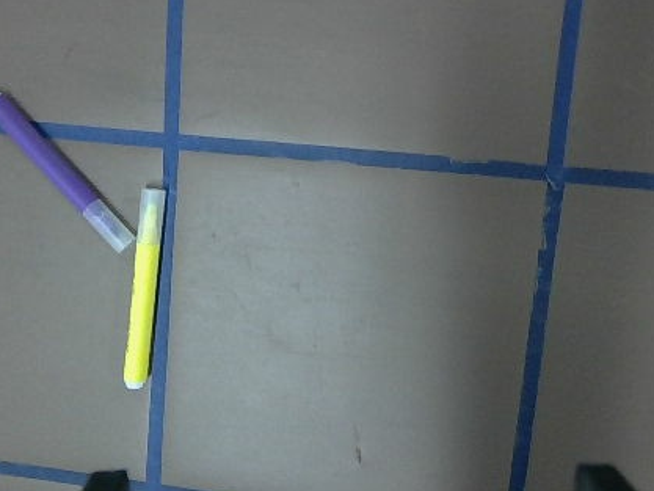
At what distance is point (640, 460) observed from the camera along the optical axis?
1.553ft

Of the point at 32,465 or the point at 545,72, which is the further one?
the point at 32,465

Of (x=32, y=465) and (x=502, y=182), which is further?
(x=32, y=465)

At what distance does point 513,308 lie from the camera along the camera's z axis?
46.3cm

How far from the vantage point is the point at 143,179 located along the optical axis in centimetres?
46.8

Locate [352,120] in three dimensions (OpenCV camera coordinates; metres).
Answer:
(0.016, -0.078, 0.451)

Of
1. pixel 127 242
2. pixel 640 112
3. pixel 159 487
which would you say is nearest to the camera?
pixel 640 112

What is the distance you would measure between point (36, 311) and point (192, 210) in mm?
131

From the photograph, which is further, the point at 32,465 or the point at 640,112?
the point at 32,465

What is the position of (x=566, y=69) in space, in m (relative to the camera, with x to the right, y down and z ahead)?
(0.142, -0.104, 0.436)

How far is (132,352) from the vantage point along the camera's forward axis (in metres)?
0.477

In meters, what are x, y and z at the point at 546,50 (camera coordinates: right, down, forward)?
(0.130, -0.116, 0.435)

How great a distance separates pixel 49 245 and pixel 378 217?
0.221m

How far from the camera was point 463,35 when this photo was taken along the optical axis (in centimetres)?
43.7

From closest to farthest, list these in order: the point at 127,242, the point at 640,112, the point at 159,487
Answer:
the point at 640,112 < the point at 127,242 < the point at 159,487

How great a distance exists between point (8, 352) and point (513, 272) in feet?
1.126

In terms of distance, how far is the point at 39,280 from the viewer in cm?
48.5

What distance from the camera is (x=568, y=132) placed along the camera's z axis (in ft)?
1.451

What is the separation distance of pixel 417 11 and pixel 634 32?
0.412 ft

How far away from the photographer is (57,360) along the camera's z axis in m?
0.494

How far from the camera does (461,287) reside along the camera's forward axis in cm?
46.4

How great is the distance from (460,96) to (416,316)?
140 millimetres

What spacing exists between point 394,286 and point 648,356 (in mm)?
161
